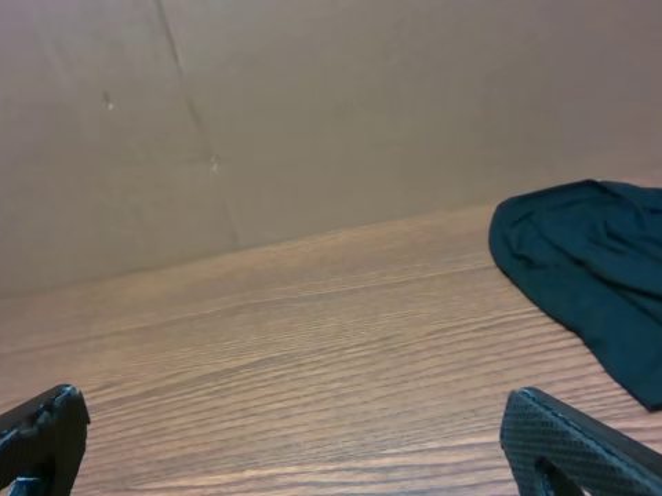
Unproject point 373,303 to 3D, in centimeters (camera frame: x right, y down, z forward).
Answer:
(4.2, 5.6, 45.9)

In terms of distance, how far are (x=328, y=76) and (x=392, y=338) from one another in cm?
32.5

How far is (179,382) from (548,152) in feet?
1.75

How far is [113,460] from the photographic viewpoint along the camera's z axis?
330 millimetres

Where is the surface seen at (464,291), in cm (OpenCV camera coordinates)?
(12.9, 4.2, 45.1)

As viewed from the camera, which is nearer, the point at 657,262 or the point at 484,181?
the point at 657,262

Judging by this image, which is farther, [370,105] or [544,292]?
[370,105]

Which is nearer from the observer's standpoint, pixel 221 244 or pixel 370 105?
pixel 370 105

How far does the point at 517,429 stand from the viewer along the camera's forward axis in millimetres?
93

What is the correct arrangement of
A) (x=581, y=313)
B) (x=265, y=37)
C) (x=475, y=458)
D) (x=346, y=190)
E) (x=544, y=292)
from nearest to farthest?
(x=475, y=458) → (x=581, y=313) → (x=544, y=292) → (x=265, y=37) → (x=346, y=190)

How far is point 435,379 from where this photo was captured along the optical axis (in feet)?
1.16

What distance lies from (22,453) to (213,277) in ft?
1.72

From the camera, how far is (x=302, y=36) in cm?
52.1

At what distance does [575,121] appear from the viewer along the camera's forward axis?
1.941ft

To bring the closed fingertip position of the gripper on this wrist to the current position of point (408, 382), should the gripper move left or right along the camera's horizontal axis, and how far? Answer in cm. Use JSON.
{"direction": "right", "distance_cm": 6.8}

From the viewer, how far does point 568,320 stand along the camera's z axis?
0.38 meters

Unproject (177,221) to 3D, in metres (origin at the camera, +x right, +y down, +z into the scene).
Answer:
(-0.217, -0.038, 0.616)

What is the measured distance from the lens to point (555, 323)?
386mm

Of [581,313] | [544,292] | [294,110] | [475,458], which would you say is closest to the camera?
[475,458]

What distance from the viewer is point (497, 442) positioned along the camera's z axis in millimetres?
294

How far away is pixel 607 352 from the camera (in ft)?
1.13

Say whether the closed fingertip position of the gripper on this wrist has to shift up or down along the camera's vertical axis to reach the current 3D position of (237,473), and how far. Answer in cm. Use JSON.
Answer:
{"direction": "down", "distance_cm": 12.2}

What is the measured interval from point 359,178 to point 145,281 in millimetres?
329

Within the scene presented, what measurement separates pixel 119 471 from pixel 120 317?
249 millimetres

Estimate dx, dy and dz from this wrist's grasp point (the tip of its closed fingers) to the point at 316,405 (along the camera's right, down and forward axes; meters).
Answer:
(-0.004, 0.088, 0.253)

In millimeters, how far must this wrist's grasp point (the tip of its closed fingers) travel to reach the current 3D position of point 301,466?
236

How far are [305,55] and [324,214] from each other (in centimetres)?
20.8
